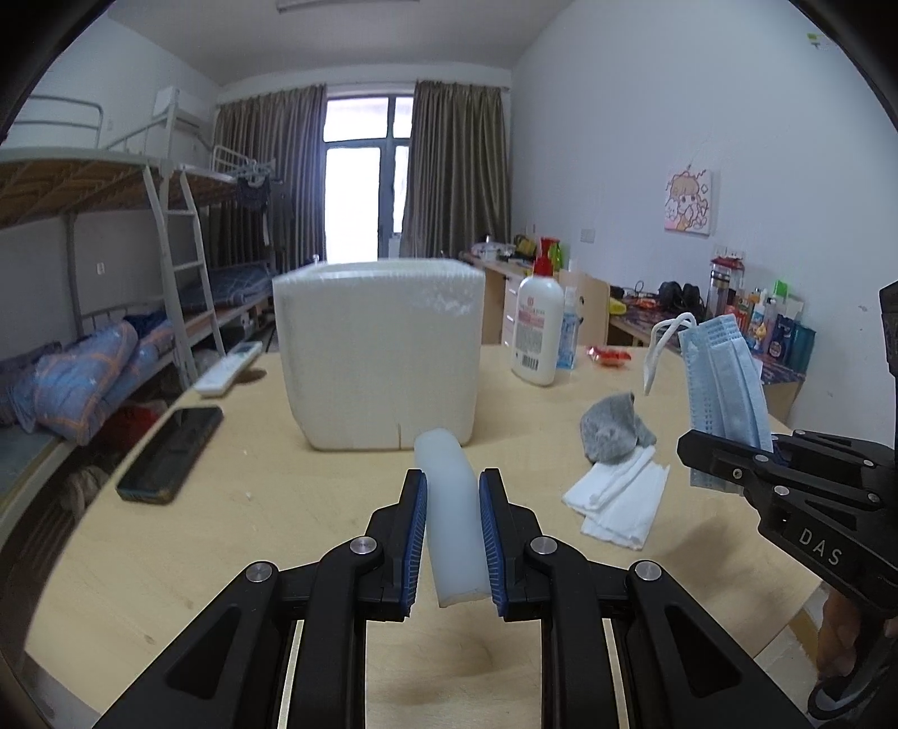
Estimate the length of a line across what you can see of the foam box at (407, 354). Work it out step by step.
Real size ≈ 16.8 cm
Opposite edges: (280, 354), (480, 354)
Apparent size = 480 − 280 = 200 px
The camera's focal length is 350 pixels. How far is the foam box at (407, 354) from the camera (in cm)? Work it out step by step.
Distance = focal length × real size ÷ apparent size = 350 × 16.8 ÷ 200 = 29.4 cm
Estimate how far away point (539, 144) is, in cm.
241.9
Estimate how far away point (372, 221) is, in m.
3.343
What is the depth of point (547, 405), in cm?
41.4
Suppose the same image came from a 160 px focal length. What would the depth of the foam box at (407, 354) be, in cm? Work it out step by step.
Distance = focal length × real size ÷ apparent size = 160 × 16.8 ÷ 200 = 13.4 cm
